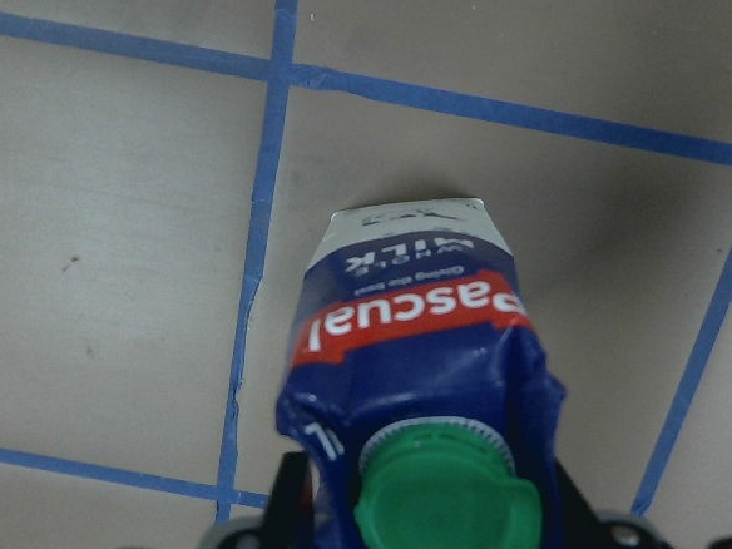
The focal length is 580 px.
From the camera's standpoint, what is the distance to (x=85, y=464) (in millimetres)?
345

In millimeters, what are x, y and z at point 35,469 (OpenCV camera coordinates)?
(-196, 116, 348)

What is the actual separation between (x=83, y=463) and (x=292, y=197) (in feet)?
0.68

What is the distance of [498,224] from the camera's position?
0.941ft

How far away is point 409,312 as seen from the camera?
0.416 ft

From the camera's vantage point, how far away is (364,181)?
11.16 inches

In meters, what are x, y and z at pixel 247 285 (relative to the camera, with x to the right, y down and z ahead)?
(-0.062, 0.006, 0.304)

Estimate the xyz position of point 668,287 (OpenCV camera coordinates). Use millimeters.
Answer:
(154, 7, 291)

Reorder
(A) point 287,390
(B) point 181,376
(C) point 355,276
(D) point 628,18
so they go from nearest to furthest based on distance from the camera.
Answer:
1. (A) point 287,390
2. (C) point 355,276
3. (D) point 628,18
4. (B) point 181,376

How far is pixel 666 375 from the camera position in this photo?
0.31 m

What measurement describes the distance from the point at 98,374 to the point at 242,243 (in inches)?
4.54

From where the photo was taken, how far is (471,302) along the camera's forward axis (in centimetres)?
12.5

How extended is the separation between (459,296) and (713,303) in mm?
228

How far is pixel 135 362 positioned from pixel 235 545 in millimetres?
235

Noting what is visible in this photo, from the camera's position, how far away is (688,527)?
0.34m

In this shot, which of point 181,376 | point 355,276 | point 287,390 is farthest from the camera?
point 181,376

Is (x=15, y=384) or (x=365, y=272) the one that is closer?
(x=365, y=272)

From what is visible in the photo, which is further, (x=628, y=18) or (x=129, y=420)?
(x=129, y=420)

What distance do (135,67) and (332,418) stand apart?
0.23 metres

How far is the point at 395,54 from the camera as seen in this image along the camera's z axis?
0.866 feet

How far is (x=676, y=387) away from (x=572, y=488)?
0.22 metres

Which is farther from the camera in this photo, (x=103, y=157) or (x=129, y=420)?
(x=129, y=420)

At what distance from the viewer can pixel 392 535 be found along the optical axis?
0.366 ft
